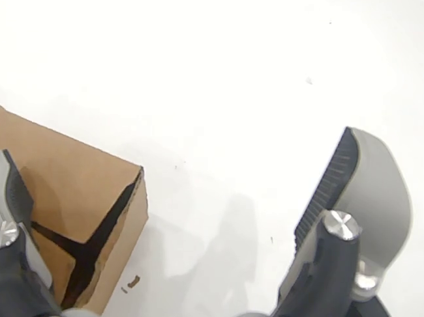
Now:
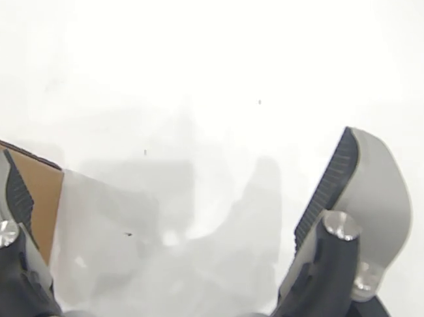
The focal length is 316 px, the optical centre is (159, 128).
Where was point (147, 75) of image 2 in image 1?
[268, 167]
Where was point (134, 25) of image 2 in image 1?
[253, 118]
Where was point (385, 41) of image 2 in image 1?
out of view
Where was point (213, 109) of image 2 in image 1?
hidden
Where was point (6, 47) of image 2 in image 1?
[135, 122]
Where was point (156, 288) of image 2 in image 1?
out of view
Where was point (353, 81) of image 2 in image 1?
out of view
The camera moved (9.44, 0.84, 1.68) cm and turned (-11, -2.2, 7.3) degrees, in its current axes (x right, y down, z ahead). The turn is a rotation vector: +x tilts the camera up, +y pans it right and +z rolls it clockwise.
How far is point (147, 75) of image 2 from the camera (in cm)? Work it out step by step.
In image 1: (268, 167)
Lens distortion: small
Corrected for the turn = (268, 167) rotated by (11, 2.2, -7.3) degrees = (282, 91)
Parallax in x = 282 - 147 = 135 px
Pixels from centre = 282 - 159 = 123 px
Depth = (focal length · move right - pixels from centre · move ahead) / parallax = (316 · 9.44 - 123 · 1.68) / 135 = (2983.04 - 206.64) / 135 = 2776.4 / 135 = 20.6 cm
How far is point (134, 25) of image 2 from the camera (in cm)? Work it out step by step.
In image 1: (253, 118)
Lens distortion: small
Corrected for the turn = (253, 118) rotated by (11, 2.2, -7.3) degrees = (263, 42)
Parallax in x = 263 - 134 = 129 px
Pixels from centre = 263 - 159 = 104 px
Depth = (focal length · move right - pixels from centre · move ahead) / parallax = (316 · 9.44 - 104 · 1.68) / 129 = (2983.04 - 174.72) / 129 = 2808.32 / 129 = 21.8 cm
